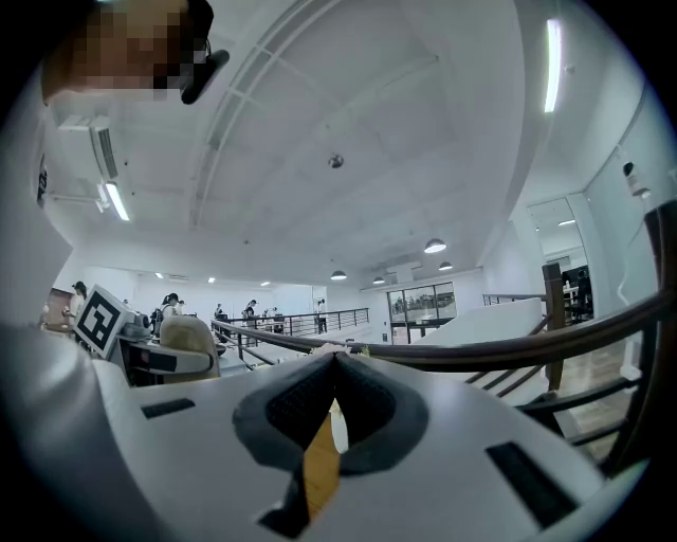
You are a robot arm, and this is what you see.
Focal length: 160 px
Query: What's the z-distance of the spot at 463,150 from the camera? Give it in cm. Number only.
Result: 185.6
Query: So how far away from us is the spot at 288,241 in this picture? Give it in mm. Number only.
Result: 4383
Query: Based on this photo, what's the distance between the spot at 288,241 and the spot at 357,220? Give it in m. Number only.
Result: 2.004
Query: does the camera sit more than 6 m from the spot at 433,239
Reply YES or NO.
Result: NO
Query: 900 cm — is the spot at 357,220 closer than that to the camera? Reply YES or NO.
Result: YES
